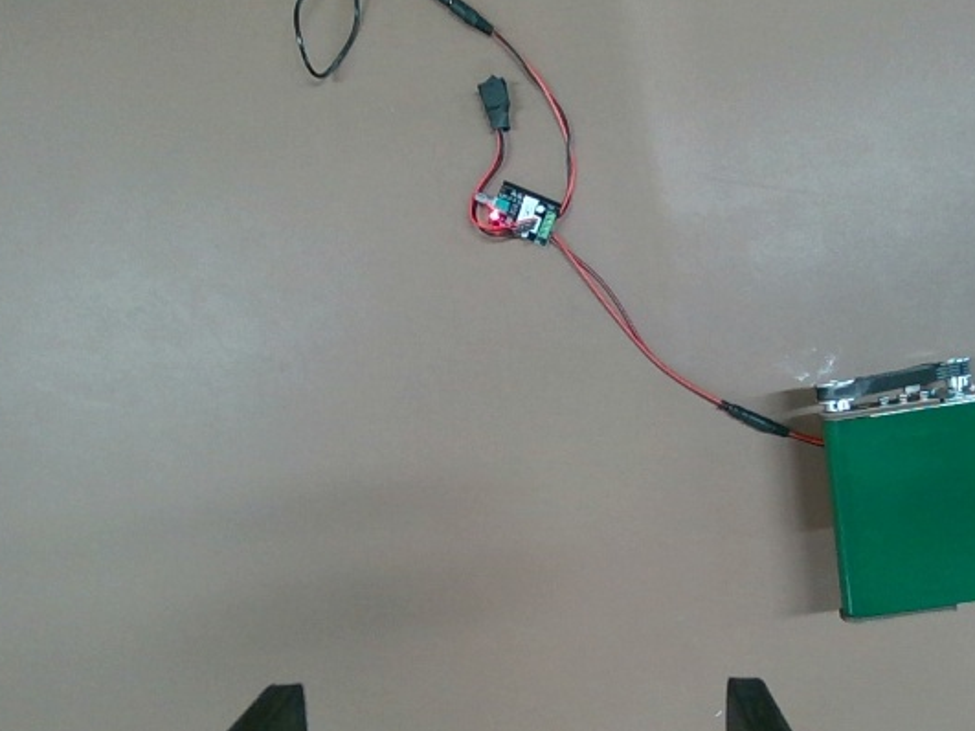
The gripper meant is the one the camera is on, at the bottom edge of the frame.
The separation between the fingertips and the small circuit board located at (526, 210) measures 0.446 metres.
